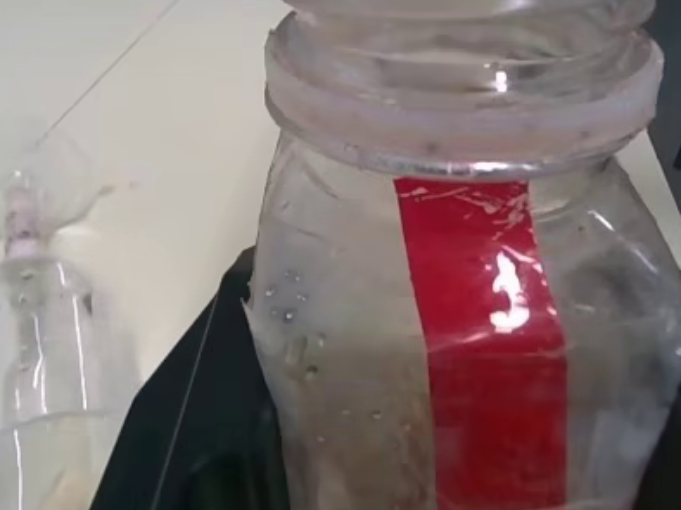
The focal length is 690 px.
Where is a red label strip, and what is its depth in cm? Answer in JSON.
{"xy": [493, 332], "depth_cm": 5.8}
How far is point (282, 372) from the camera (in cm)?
6.2
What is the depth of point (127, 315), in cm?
29.5
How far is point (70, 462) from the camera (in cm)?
24.1
